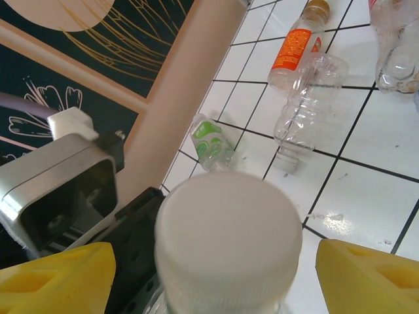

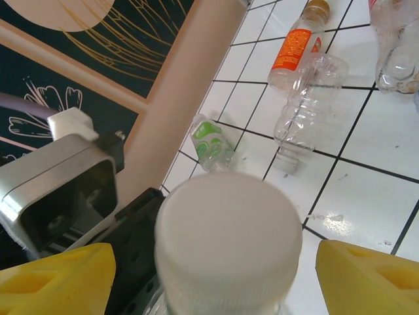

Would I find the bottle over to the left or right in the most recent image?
right

